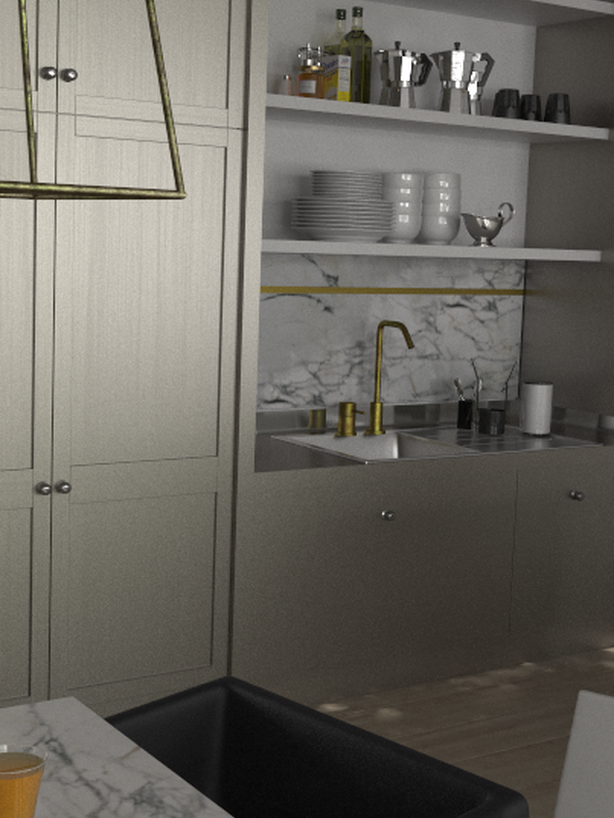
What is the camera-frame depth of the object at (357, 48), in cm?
379.7
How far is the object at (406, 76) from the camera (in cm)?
393.8
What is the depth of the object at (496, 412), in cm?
419.6
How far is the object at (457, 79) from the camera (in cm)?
390.5
